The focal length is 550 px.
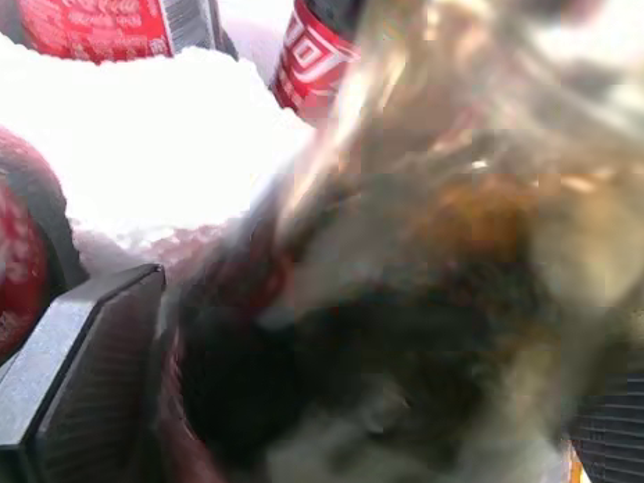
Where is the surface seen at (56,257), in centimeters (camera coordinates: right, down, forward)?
(-5.4, 0.3, 10.9)

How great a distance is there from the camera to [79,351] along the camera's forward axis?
6.7 cm

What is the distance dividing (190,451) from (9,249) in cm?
4.8

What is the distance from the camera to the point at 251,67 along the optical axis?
12.6 centimetres

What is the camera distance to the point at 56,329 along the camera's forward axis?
0.070 metres

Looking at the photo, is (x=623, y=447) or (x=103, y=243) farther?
(x=103, y=243)

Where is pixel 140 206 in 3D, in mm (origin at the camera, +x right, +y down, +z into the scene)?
(-35, -7, 105)

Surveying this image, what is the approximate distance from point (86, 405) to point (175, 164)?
0.057 metres

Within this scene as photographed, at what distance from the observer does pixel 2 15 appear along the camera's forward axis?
0.416 ft

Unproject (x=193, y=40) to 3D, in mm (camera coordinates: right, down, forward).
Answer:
(-32, -50, 135)

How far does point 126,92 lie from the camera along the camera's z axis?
119 millimetres

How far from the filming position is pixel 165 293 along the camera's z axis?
0.105 m

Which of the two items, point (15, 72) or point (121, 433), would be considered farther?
point (15, 72)

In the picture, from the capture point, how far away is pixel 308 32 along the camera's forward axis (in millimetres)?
152

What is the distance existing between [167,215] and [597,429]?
0.081 m

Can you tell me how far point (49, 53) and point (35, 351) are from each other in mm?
91

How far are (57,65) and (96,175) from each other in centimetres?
3.3

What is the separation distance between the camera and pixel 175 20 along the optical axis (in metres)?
0.130

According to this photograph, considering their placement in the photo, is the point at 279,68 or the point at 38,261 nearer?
the point at 38,261

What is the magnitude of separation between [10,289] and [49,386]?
3.8cm

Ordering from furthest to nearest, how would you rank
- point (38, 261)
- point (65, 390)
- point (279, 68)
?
1. point (279, 68)
2. point (38, 261)
3. point (65, 390)

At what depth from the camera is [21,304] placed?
0.095 m

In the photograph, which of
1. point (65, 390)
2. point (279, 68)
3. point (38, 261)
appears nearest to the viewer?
point (65, 390)
